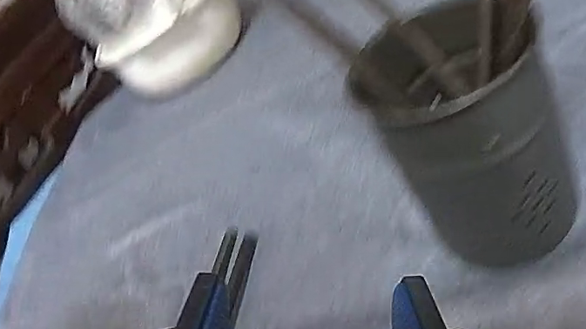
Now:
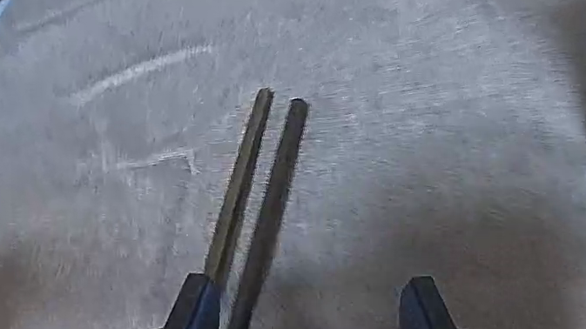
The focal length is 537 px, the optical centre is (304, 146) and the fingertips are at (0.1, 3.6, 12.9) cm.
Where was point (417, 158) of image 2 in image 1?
[322, 260]
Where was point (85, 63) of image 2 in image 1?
[116, 223]
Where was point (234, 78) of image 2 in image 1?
[214, 224]
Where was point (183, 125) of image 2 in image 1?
[180, 261]
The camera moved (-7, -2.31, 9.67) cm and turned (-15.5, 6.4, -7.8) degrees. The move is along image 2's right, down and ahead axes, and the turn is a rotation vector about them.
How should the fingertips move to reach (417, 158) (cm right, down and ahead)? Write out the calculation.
Same point in image 1: (322, 260)
Lens distortion: small
With the camera's turn undone = (322, 260) rotated by (15.5, -6.4, 7.8) degrees = (256, 111)
Disparity in x = 256 - 417 = -161 px
Pixels from centre = 256 - 304 = -48 px
Depth = (focal length × move right - pixels from centre × move ahead) / disparity = (537 × (-7) - (-48) × 9.67) / (-161) = (-3759 - (-464.16)) / (-161) = -3294.84 / (-161) = 20.5 cm
Right of the camera = (x - centre x) × depth / focal length = (417 - 304) × 20.5 / 537 = 4.3 cm
Down from the camera = (y - centre y) × depth / focal length = (158 - 146) × 20.5 / 537 = 0.5 cm
From the fingertips = (right, down, depth) - fingertips = (4.3, 0.5, 20.5) - (0.1, 3.6, 12.9) = (4.2, -3.1, 7.6) cm
Is that point where the fingertips would close? no
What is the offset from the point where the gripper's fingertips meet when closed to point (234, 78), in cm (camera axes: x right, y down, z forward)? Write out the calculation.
Same point in image 1: (214, 224)
Lens distortion: small
With the camera's turn undone = (214, 224) rotated by (15.5, -6.4, 7.8) degrees = (151, 61)
Disparity in x = 151 - 234 = -83 px
Pixels from centre = 151 - 304 = -153 px
Depth = (focal length × move right - pixels from centre × move ahead) / disparity = (537 × (-7) - (-153) × 9.67) / (-83) = (-3759 - (-1479.51)) / (-83) = -2279.49 / (-83) = 27.5 cm
Right of the camera = (x - centre x) × depth / focal length = (234 - 304) × 27.5 / 537 = -3.6 cm
Down from the camera = (y - centre y) × depth / focal length = (78 - 146) × 27.5 / 537 = -3.5 cm
From the fingertips = (right, down, depth) - fingertips = (-3.6, -3.5, 27.5) - (0.1, 3.6, 12.9) = (-3.7, -7.1, 14.6) cm
Is that point where the fingertips would close? no
